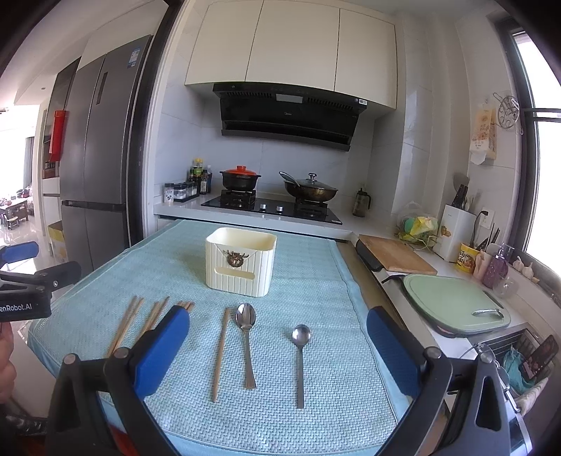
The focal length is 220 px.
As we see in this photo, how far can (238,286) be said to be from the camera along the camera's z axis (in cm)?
50.4

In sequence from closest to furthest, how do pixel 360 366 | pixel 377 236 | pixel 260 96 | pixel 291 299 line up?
pixel 360 366 < pixel 291 299 < pixel 377 236 < pixel 260 96

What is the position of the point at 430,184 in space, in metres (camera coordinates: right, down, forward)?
(0.807, -0.305, 0.896)

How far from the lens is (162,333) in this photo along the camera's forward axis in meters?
0.08

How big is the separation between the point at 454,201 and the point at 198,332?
1.09 metres

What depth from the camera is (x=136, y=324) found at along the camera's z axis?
0.34 m

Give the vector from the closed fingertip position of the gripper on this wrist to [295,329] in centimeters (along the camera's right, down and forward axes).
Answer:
(3.5, 13.1, 26.4)

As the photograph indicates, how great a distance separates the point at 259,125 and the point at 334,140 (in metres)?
0.50

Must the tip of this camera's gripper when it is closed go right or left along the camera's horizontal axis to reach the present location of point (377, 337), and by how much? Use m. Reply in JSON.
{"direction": "right", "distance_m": 0.050}

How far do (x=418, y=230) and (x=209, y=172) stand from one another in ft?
4.44

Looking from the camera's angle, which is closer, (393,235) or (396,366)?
(396,366)

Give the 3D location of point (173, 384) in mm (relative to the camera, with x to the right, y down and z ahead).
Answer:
(-156, 215, 246)

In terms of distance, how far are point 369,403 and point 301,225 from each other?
0.81m

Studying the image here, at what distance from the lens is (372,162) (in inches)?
51.94

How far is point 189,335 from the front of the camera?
0.35 m

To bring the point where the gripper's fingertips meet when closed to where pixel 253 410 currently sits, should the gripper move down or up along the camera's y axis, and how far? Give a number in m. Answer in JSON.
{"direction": "down", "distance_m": 0.200}

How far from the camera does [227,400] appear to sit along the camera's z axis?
0.807ft

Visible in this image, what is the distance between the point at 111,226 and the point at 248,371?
1187mm

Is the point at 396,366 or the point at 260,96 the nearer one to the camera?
the point at 396,366

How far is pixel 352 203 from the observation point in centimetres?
149.5

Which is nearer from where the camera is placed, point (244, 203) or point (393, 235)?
point (393, 235)

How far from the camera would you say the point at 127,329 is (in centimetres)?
32.1

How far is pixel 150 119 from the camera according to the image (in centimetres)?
78.8

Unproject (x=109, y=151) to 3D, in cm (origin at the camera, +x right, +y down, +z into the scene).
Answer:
(-93.0, -51.0, 84.8)

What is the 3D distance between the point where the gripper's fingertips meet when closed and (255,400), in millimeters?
235

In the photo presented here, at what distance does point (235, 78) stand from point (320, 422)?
4.587 ft

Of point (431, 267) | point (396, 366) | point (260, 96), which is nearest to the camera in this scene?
point (396, 366)
